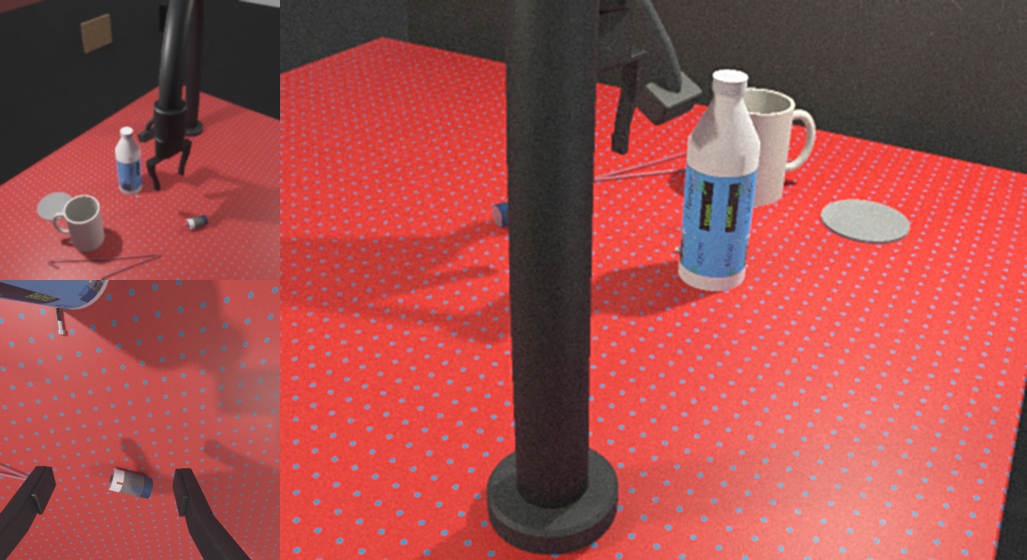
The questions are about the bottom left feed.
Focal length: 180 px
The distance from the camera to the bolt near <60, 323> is fifteen centimetres.
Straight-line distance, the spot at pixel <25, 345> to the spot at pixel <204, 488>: twenty-seven centimetres.
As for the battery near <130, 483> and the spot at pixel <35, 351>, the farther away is the battery near <130, 483>.
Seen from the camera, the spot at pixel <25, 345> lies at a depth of sixteen centimetres.
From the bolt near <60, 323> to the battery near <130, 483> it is eighteen centimetres.
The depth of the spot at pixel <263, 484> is twenty-six centimetres.
